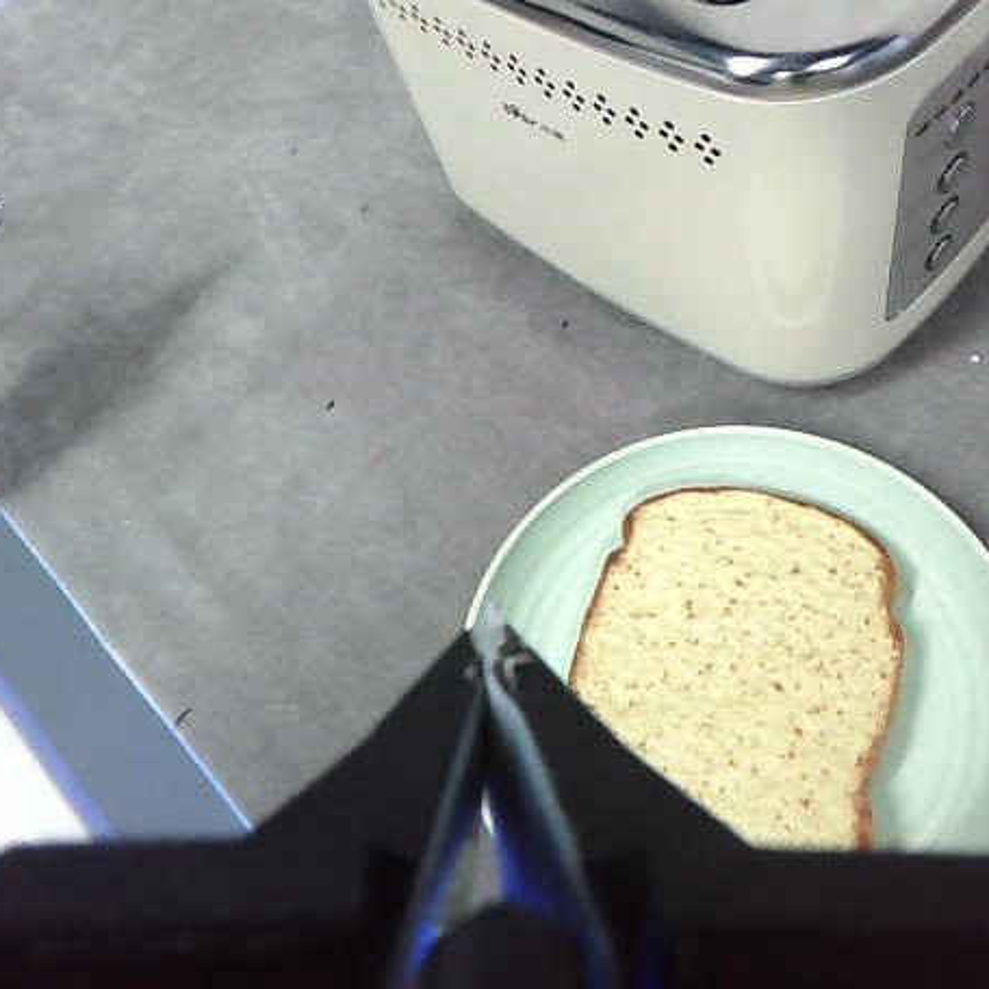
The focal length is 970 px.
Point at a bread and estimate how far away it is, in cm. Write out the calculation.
Position in the image: (740, 636)
Opposite edges: (580, 638), (895, 691)
Size in pixels = sqrt((895 - 580)**2 + (691 - 638)**2) = 319 px
Physical size ~ 11.1 cm
Distance = focal length * physical size / size in pixels = 970 * 11.1 / 319 = 33.8 cm
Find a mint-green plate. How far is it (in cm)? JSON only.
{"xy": [961, 755], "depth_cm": 33.4}
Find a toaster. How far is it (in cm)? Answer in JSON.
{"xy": [764, 144], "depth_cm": 28.6}
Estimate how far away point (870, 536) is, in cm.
36.0
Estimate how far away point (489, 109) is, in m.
0.38
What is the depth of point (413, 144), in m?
0.55
